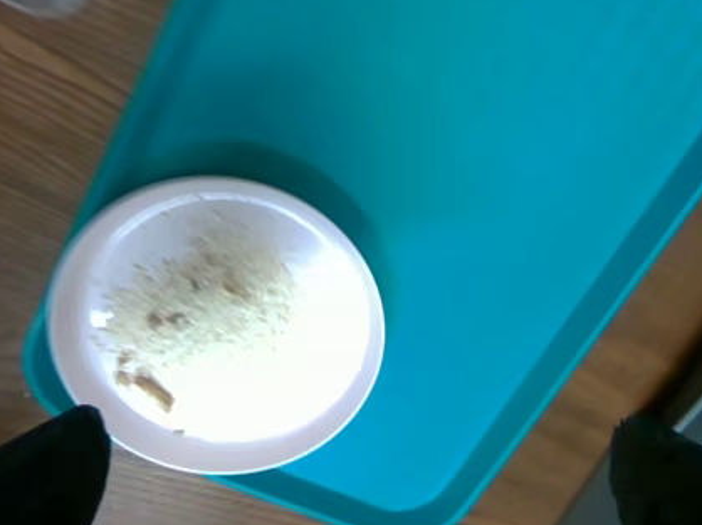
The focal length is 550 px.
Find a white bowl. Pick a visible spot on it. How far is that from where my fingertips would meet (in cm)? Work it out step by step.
Where the fingertips would meet: at (357, 438), depth: about 9.5 cm
White bowl: at (277, 411), depth: about 33.7 cm
Ahead = object depth - fingertip depth = 33.7 - 9.5 = 24.2 cm
Right of the fingertips: about -5.2 cm
Down from the fingertips: about 6.9 cm
Total distance = sqrt(ahead^2 + right^2 + down^2) = sqrt(24.2^2 + (-5.2)^2 + 6.9^2) = 25.7 cm
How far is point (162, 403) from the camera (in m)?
0.328
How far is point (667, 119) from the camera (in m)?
0.318
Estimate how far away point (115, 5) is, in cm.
26.9
